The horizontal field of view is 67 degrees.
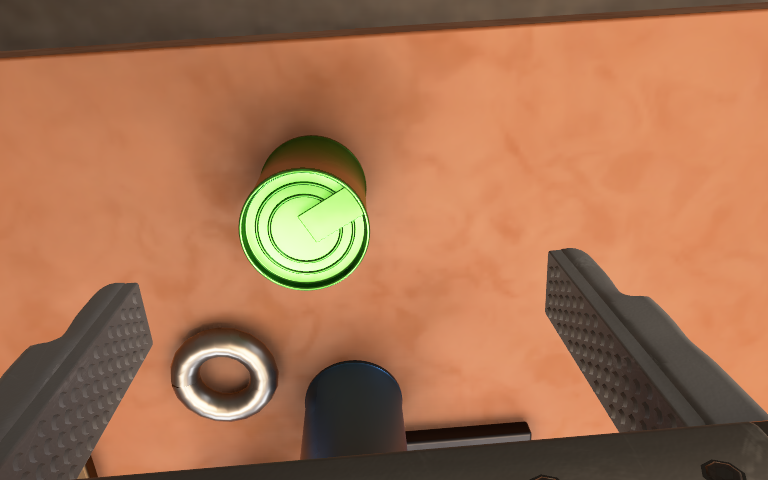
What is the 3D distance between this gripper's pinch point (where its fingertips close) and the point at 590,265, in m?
0.065

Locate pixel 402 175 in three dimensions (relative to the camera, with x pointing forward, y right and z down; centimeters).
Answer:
(29.6, 0.9, -3.3)

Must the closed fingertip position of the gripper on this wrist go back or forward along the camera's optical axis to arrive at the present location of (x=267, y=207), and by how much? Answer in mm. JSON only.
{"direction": "forward", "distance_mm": 75}

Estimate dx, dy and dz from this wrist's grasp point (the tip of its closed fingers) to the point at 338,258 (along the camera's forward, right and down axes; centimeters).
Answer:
(8.6, -0.9, -0.8)

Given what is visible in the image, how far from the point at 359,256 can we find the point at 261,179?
52mm

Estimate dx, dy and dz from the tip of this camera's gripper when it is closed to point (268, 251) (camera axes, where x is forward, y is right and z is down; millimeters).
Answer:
(83, -38, -11)

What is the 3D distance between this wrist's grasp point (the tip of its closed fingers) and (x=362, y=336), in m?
0.173

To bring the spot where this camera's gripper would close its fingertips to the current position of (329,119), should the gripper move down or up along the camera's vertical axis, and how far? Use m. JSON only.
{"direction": "up", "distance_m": 0.074}

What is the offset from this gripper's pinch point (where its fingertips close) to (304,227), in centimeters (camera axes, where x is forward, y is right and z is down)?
(7.9, -2.3, -2.1)

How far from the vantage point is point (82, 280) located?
1.013 feet

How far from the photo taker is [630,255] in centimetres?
32.0

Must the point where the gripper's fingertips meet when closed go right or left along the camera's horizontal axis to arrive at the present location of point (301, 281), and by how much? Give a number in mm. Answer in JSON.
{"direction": "left", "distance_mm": 26}

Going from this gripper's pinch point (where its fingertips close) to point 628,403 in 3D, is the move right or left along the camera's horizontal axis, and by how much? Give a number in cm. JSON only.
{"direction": "right", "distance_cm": 5.8}

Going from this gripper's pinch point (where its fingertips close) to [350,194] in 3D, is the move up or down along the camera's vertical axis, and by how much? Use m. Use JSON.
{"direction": "up", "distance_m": 0.034}

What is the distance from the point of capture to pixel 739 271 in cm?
32.8

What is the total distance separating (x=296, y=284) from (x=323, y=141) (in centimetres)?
7.3

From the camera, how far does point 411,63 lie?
0.275m

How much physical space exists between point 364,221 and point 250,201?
0.154 feet

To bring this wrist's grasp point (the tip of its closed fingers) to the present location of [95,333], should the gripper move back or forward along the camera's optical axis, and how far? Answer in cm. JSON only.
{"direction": "back", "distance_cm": 3.0}

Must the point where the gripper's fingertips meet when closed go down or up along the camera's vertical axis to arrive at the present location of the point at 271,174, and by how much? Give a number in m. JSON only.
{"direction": "up", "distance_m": 0.043}
